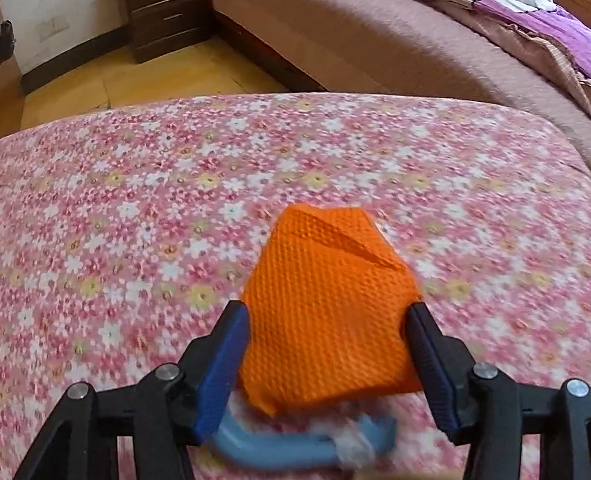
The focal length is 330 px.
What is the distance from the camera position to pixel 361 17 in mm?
671

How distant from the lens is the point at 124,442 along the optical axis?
10.4 cm

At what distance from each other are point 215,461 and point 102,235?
12.4 cm

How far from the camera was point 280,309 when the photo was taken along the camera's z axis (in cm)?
11.8

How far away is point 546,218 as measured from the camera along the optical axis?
171 mm

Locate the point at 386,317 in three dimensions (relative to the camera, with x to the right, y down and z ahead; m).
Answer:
(0.031, 0.027, 0.108)

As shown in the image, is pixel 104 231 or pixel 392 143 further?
pixel 392 143

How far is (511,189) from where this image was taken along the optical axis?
0.183 m

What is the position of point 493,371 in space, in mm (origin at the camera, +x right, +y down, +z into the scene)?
(51, 36, 70)

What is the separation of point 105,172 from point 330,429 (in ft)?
0.615

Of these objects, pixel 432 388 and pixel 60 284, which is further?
pixel 60 284

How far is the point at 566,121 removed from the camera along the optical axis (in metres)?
0.437

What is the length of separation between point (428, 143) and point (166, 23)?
1564 mm

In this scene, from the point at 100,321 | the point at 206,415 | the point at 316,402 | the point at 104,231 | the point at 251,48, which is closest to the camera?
the point at 206,415

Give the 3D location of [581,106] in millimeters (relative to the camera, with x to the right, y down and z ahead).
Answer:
(595, -279, 451)

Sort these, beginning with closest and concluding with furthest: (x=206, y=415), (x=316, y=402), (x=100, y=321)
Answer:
1. (x=206, y=415)
2. (x=316, y=402)
3. (x=100, y=321)

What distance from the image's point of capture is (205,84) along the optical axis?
3.875ft

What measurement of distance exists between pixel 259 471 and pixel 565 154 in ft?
1.046

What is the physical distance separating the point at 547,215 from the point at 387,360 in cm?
16.4

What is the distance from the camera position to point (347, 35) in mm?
728

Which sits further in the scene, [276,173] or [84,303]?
[276,173]

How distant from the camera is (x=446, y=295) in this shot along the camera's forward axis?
14.3 centimetres

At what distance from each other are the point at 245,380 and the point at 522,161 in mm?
236
